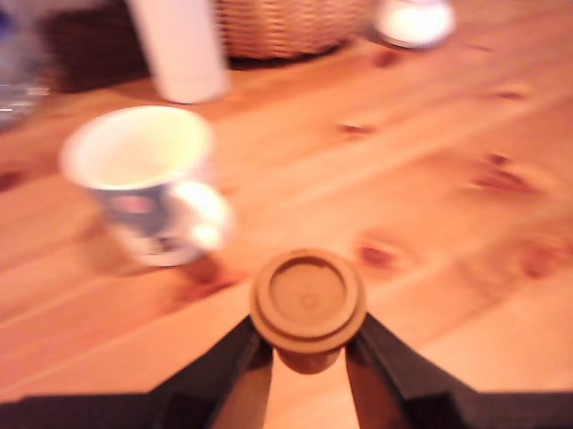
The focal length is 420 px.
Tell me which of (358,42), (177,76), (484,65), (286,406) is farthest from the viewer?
(358,42)

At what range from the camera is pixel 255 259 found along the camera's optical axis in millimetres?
288

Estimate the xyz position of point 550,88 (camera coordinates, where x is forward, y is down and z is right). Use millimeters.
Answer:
(410, -123, 255)

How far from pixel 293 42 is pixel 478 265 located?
29.6 centimetres

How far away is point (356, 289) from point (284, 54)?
0.399m

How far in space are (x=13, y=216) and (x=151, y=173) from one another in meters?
0.134

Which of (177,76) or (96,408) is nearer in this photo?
(96,408)

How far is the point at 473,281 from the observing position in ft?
0.875

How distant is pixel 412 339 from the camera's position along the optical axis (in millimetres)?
242

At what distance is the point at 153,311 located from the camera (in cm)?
26.5

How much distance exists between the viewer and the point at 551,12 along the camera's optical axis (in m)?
0.526

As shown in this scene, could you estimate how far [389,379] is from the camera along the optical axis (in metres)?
0.083

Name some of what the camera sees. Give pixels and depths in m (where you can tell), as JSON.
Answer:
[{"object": "wooden table", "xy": [454, 226], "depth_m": 0.298}, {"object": "brown coffee capsule", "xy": [307, 300], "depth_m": 0.107}, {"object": "white floral coffee cup", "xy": [143, 175]}]

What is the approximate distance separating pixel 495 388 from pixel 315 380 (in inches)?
3.71

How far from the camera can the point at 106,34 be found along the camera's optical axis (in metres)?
0.418

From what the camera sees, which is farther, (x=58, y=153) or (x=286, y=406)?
(x=58, y=153)

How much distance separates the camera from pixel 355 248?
29.0 centimetres

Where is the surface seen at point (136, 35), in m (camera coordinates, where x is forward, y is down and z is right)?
(0.428, -0.181, -0.151)
